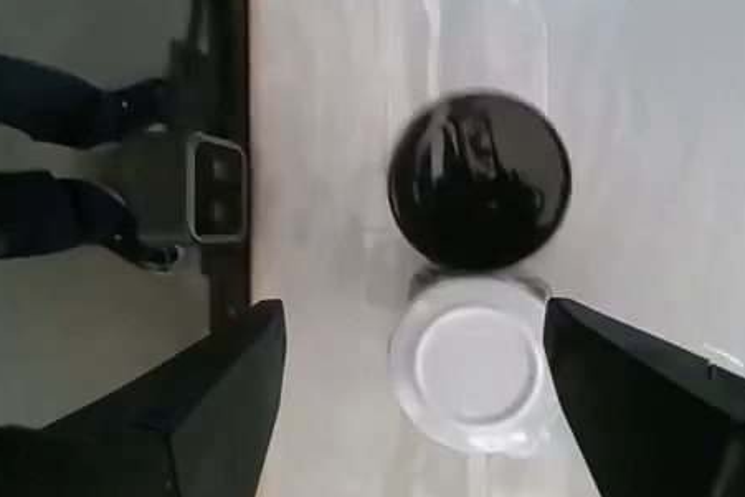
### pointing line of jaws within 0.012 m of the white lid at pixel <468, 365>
No.

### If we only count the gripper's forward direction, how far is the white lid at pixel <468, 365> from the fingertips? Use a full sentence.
The gripper's remaining advance to be level with the white lid at pixel <468, 365> is 1.8 cm.

